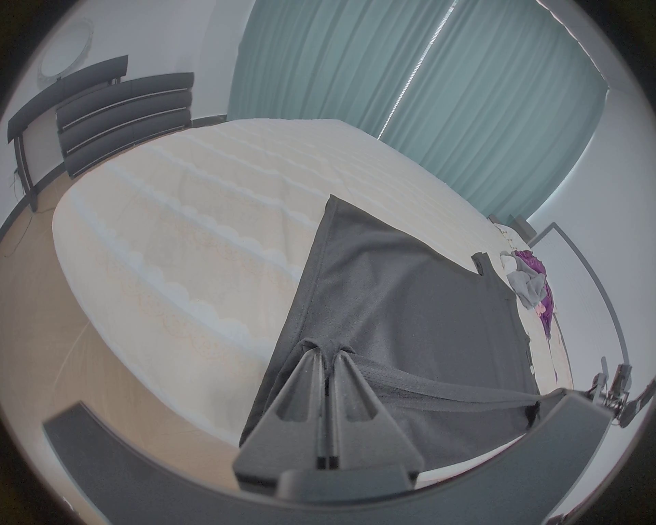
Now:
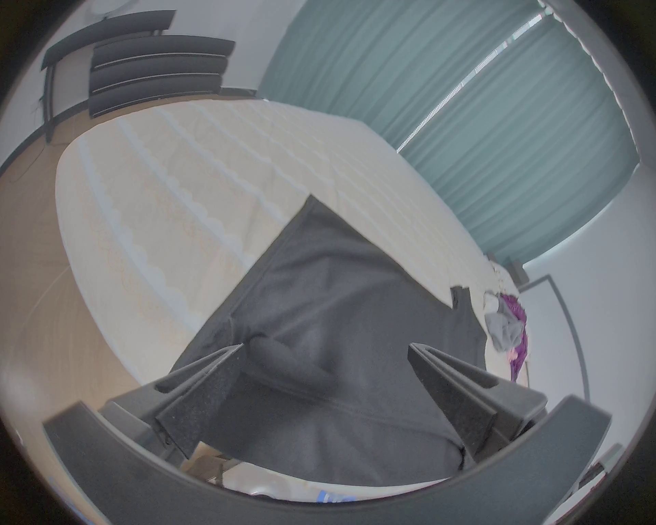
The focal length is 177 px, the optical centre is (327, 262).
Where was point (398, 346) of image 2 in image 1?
[449, 322]
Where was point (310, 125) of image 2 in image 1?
[297, 132]
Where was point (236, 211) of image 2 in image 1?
[266, 226]
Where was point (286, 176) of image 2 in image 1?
[298, 184]
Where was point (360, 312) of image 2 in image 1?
[410, 296]
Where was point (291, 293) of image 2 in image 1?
[347, 293]
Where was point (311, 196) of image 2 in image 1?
[332, 196]
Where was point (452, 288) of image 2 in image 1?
[473, 256]
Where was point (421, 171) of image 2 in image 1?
[406, 153]
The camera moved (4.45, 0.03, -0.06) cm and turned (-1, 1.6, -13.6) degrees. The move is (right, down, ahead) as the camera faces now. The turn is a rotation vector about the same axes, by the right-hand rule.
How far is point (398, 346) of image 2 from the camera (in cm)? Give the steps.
In image 1: (449, 322)
Lens distortion: too large to triangulate
Depth by eye ≈ 21.5 cm
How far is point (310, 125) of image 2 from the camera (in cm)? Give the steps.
In image 1: (297, 132)
Lens distortion: too large to triangulate
Depth by eye ≈ 46.6 cm
